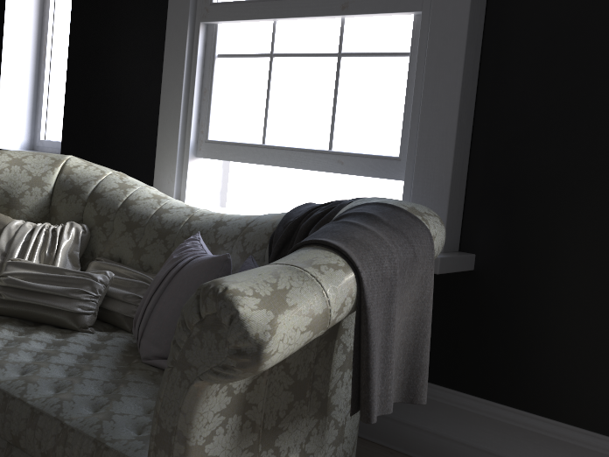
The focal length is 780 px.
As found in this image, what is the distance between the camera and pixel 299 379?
7.12ft

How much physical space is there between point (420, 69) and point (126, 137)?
6.95 ft

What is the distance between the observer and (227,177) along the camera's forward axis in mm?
4600

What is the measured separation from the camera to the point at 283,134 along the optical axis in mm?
3851

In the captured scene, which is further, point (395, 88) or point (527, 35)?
point (395, 88)

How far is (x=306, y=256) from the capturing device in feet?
6.54

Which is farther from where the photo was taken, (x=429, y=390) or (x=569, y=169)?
(x=429, y=390)

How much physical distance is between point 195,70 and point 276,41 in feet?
1.72

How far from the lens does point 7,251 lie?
3516 millimetres

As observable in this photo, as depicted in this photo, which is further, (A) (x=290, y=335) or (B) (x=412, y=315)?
(B) (x=412, y=315)

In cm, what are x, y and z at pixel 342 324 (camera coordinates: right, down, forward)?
(11, 28, 229)

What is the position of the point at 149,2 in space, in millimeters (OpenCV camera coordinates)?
(-916, -1334, 4529)

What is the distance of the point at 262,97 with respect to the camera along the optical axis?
12.9 ft

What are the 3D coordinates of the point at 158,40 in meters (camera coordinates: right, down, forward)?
(-0.85, -1.09, 4.48)

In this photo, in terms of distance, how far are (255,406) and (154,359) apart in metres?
0.85

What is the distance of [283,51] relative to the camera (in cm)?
384

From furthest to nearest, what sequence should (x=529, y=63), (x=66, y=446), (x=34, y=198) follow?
(x=34, y=198), (x=529, y=63), (x=66, y=446)

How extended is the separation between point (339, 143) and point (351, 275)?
68.9 inches

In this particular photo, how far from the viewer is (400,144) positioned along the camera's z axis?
3395 mm

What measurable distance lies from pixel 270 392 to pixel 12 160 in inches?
92.8

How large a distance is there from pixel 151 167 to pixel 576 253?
2.52 m

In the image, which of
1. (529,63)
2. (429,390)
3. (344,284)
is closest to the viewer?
(344,284)

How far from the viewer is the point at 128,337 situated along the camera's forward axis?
315 cm
